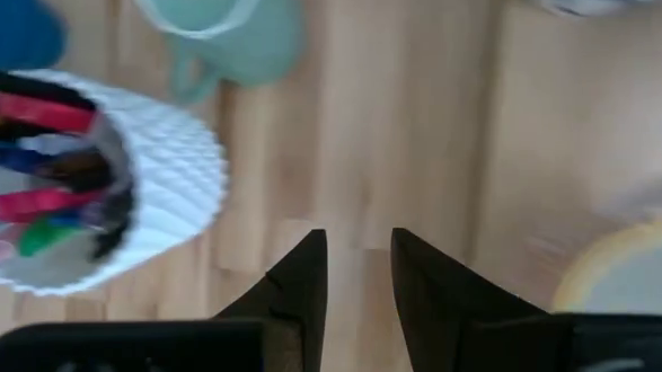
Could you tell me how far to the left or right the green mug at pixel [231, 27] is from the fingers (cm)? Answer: Left: 6.4 centimeters
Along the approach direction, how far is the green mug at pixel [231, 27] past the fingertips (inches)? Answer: ~4.8 inches
